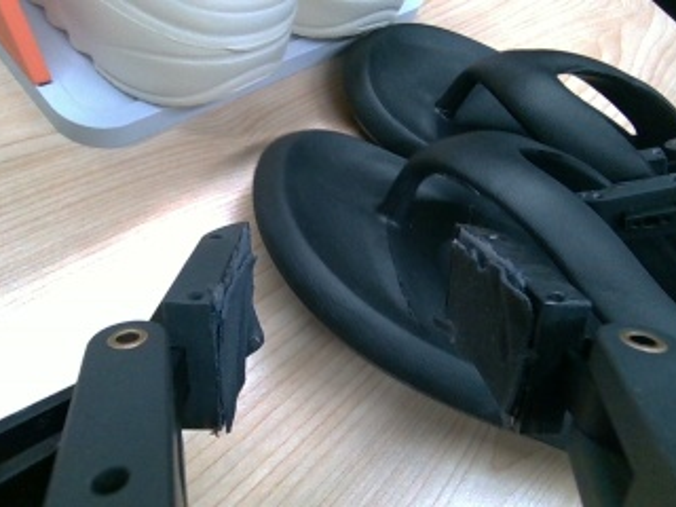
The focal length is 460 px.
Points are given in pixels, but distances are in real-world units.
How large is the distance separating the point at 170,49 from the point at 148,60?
0.42 inches

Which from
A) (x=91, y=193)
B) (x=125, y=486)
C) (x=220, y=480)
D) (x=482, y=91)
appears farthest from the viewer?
(x=482, y=91)

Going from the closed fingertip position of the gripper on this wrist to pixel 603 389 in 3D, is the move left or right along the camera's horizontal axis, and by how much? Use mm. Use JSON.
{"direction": "right", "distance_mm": 35}

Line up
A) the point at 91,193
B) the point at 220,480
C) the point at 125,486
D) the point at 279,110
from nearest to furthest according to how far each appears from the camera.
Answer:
the point at 125,486, the point at 220,480, the point at 91,193, the point at 279,110

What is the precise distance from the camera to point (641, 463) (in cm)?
5.6

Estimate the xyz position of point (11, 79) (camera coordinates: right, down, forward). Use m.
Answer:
(-0.135, -0.072, 0.179)

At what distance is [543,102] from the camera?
208 millimetres

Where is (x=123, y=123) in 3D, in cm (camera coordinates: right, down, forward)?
(-8.6, -5.2, 17.7)

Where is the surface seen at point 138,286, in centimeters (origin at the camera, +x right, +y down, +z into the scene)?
(-7.3, 1.2, 16.2)

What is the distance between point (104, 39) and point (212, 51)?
4.3 cm

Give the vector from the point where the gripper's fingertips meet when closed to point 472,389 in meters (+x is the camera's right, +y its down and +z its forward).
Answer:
(0.043, 0.044, 0.047)

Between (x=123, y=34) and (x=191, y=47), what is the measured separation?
25mm

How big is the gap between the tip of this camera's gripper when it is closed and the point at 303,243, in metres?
0.06

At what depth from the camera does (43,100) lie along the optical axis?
0.17 m

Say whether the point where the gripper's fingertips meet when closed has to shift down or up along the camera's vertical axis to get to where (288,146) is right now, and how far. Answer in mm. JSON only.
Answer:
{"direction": "up", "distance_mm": 47}

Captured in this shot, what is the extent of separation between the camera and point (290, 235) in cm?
17.1

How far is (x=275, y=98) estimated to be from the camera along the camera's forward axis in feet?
0.75

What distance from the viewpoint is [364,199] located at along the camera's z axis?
197 millimetres

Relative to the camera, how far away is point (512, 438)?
0.630ft

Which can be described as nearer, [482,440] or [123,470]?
[123,470]

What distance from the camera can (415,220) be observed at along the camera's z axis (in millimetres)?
201

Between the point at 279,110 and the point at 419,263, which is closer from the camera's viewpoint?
the point at 419,263

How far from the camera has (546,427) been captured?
0.08 metres

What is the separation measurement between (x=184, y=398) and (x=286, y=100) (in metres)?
0.18

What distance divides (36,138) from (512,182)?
179 mm

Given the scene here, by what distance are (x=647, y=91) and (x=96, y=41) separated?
255mm

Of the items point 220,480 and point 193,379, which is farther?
point 220,480
